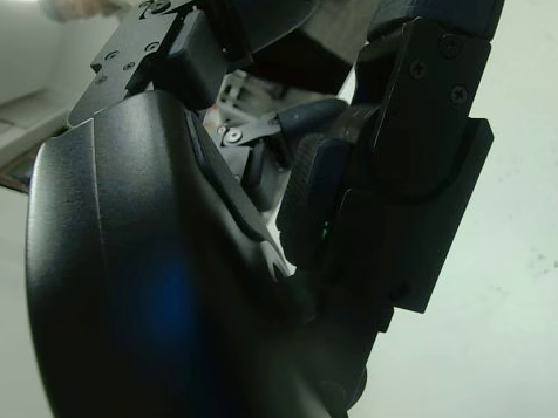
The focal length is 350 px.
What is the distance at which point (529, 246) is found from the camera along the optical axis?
0.561 feet

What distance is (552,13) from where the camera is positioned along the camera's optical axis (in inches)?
7.61

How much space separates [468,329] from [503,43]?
0.618 ft

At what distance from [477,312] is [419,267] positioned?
14.3 cm

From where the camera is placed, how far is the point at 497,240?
0.617ft

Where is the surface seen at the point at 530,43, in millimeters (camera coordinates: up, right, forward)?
(103, 158, 203)

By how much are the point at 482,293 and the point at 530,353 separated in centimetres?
3.6

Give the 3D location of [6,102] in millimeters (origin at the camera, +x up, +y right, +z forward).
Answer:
(742, -1887, 2447)

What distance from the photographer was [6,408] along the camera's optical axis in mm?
1271

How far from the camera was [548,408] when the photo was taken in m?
0.14

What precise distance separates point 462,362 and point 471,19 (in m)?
0.18

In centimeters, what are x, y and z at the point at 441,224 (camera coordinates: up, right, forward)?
(-0.3, 3.5, 7.4)

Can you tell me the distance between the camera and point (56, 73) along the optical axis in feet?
8.96

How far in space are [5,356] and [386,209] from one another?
1.77m

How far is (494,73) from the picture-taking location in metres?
0.22

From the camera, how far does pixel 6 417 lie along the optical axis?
1251mm

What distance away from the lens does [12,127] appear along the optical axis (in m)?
2.35
